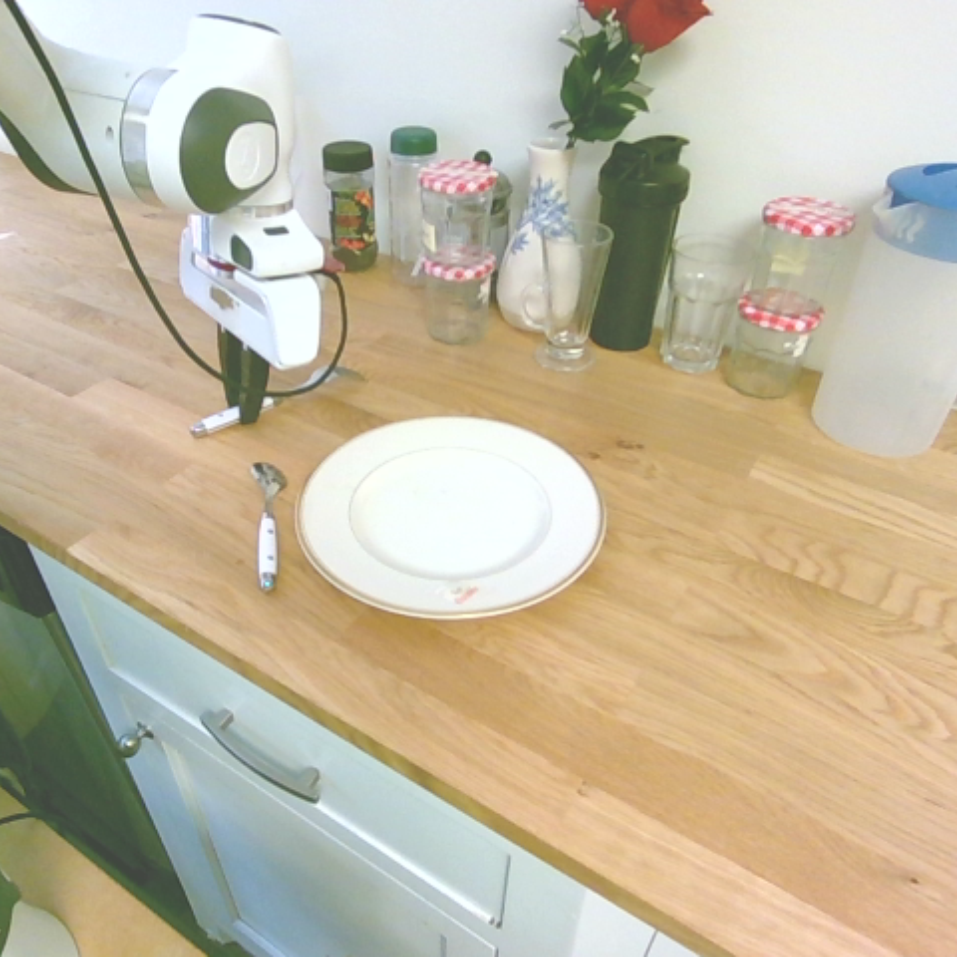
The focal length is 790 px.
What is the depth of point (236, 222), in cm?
64.1
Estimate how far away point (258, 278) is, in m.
0.627
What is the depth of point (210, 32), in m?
0.568
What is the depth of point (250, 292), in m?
0.676
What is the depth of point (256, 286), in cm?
64.1
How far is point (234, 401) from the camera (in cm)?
78.3
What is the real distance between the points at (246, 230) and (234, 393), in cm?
18.8
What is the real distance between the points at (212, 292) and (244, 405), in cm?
10.9
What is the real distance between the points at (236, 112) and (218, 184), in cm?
4.9
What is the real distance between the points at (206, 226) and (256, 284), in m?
0.066
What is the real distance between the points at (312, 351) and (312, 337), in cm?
1.2
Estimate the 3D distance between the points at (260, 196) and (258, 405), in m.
0.205
